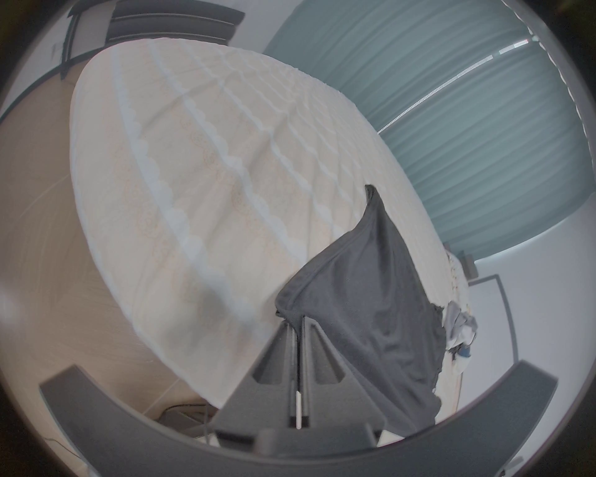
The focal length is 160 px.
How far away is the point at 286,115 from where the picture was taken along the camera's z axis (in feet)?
0.81

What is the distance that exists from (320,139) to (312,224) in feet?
0.68

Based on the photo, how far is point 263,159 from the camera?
0.579 feet

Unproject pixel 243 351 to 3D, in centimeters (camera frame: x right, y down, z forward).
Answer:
(-4.0, 8.3, 10.1)

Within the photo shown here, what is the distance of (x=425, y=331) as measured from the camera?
0.28 m

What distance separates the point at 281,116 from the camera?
0.24 m

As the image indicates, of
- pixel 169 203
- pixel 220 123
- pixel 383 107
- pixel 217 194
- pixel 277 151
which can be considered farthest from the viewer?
pixel 383 107

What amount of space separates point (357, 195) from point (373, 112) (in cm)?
143.2

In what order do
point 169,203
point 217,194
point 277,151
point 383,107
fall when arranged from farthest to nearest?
1. point 383,107
2. point 277,151
3. point 217,194
4. point 169,203

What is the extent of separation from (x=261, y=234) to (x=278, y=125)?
7.34 inches

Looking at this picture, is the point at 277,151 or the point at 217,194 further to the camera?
the point at 277,151

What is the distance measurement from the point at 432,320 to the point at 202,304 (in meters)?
0.53

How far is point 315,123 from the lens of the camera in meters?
0.31

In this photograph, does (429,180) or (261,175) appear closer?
(261,175)

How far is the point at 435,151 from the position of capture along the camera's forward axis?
3.298ft

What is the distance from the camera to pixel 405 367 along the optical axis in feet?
0.64

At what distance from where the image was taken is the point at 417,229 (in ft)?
1.76

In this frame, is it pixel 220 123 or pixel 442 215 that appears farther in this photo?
pixel 442 215

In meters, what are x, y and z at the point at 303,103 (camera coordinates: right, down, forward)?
(0.017, -0.337, 0.329)

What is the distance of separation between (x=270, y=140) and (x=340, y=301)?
0.709ft

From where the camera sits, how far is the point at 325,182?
237 mm

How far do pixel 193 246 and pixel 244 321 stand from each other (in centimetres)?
6.6

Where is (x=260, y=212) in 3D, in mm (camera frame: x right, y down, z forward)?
(-35, -25, 151)
